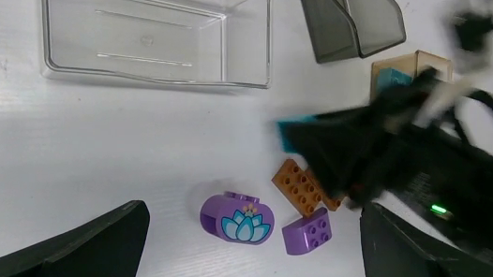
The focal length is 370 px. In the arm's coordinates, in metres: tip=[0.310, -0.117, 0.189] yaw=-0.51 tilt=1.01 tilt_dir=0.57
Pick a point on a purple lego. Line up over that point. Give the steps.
Purple lego: at (306, 234)
Going straight down, the gripper lands at: (120, 183)
Gap right in the image ≈ 0.186 m
Gap up in the image ≈ -0.060 m
Image right, in the arm's axes = (cos(yaw), sin(yaw)) = (cos(-0.51), sin(-0.51)) = (0.873, -0.488)
Image up, in the arm's axes = (-sin(yaw), cos(yaw)) = (0.488, 0.873)
Move = gap right · image right + gap up · image up = 0.186 · (0.873, -0.488) + (-0.060) · (0.488, 0.873) = (0.133, -0.143) m
Goal = tip + move = (0.310, -0.117) + (0.133, -0.143) = (0.443, -0.260) m
Length of the move = √(0.133² + (-0.143)²) = 0.195 m
Lined up before moving (within 0.02 m)? 0.195 ≥ 0.02, so no
